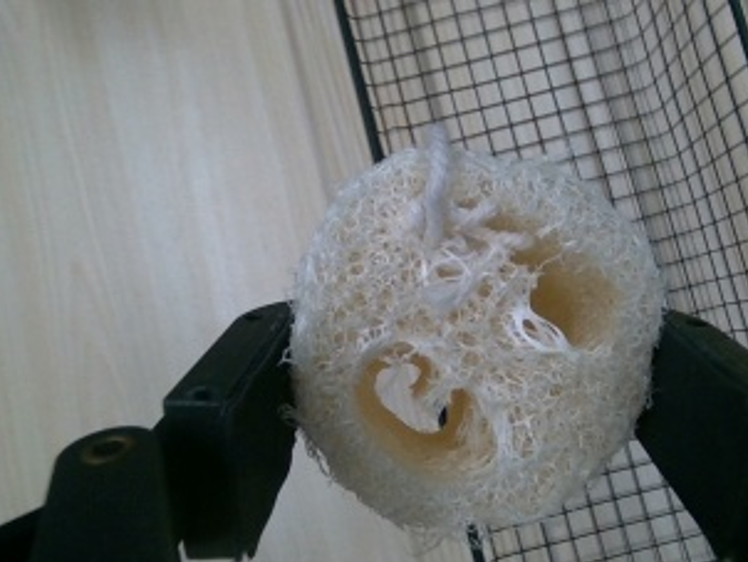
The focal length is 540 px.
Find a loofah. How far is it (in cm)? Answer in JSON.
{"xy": [476, 300], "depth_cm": 6.8}
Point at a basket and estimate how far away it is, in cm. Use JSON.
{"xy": [605, 85], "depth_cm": 28.0}
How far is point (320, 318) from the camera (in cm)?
6.7
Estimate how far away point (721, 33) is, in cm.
28.1
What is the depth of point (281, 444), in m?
0.08
